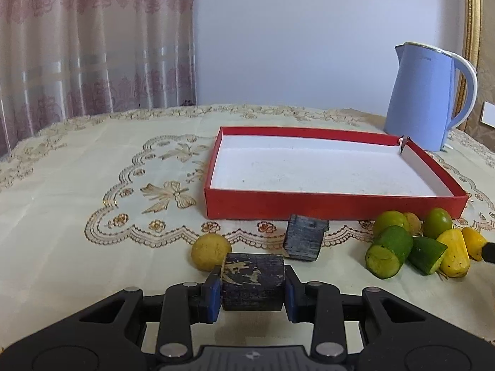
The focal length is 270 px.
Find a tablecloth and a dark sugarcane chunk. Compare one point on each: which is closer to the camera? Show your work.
Tablecloth: at (59, 185), depth ≈ 30.7 cm
Dark sugarcane chunk: at (253, 281), depth ≈ 12.9 cm
Compare the depths: 12.9 < 30.7
Answer: dark sugarcane chunk
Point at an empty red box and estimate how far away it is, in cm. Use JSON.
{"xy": [326, 204], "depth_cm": 25.0}
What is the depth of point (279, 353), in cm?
6.0
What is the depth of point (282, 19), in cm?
101.0
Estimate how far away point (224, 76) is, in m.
1.240
